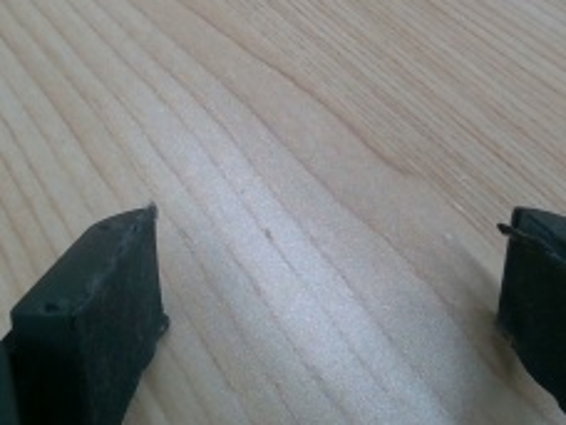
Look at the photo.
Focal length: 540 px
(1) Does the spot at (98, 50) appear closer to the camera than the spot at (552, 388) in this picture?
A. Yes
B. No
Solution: B
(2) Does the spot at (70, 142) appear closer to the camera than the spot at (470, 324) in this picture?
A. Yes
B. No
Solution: B
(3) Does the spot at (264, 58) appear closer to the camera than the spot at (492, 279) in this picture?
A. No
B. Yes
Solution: A
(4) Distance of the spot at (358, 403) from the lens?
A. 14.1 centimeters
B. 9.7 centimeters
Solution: B
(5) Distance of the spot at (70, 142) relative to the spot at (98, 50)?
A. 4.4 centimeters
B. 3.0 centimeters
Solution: B
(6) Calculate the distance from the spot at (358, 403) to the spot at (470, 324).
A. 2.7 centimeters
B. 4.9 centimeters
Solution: A
